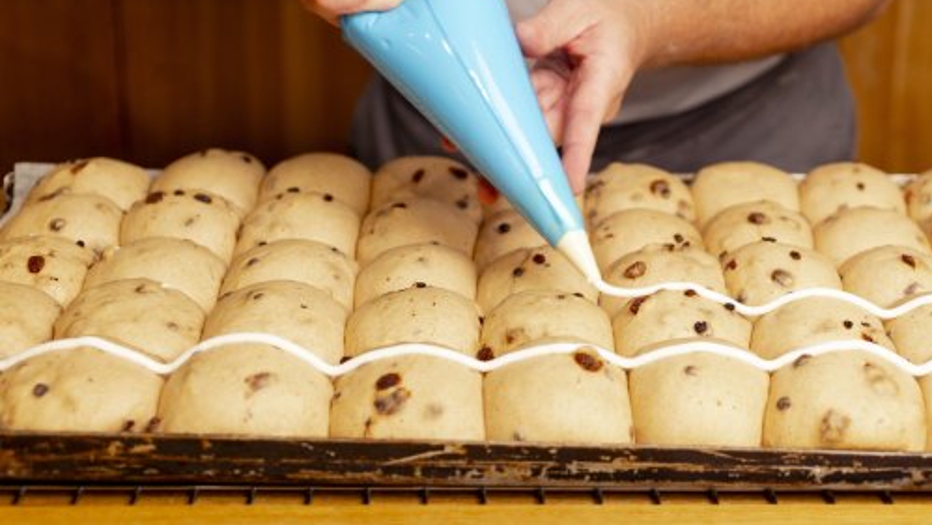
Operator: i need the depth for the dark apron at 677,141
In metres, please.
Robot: 1.394
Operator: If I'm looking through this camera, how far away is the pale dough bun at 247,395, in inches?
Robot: 37.3
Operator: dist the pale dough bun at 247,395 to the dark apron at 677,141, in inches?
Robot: 20.0
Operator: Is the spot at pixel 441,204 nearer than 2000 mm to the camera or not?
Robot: yes
